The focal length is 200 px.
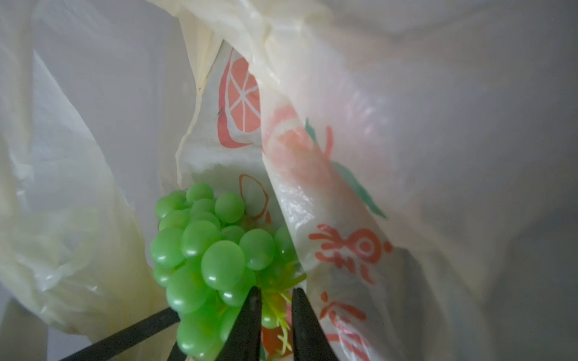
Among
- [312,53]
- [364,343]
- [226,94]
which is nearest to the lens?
[312,53]

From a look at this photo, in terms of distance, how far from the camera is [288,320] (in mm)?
101

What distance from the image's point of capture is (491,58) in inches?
2.14

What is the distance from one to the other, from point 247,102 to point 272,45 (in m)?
0.055

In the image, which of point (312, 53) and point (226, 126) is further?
point (226, 126)

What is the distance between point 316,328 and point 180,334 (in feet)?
0.245

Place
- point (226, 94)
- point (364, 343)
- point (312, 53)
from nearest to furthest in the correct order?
point (312, 53) < point (364, 343) < point (226, 94)

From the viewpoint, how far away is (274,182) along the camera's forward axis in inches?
3.83

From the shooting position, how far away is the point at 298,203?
9.3 centimetres

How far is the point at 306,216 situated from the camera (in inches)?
3.66

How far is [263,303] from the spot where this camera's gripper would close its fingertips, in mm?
13

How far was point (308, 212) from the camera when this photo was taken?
92mm

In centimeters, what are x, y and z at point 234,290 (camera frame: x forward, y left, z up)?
(9.8, 2.0, -5.0)

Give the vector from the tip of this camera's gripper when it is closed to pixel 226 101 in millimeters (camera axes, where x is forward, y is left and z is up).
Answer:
(38, 32, 99)

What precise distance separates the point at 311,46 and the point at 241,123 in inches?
2.96

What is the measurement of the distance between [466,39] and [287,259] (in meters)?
0.104

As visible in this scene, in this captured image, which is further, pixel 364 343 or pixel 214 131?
pixel 214 131

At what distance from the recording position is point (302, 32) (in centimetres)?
5.9

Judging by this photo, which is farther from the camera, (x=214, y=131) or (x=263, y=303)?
(x=214, y=131)

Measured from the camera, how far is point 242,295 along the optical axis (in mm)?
98

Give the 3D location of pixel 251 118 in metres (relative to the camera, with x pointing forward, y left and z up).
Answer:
(0.119, 0.015, 0.034)

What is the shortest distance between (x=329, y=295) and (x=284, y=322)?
2.9 centimetres

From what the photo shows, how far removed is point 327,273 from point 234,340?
0.157 feet

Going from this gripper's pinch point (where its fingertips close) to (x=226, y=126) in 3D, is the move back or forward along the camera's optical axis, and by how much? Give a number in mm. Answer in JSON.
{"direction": "forward", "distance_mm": 42}

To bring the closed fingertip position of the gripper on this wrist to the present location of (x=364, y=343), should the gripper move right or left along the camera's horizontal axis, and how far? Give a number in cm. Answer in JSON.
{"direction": "right", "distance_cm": 3.8}

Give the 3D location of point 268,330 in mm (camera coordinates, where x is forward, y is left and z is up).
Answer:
(101, 4, -71)

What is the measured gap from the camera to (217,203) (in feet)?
0.424
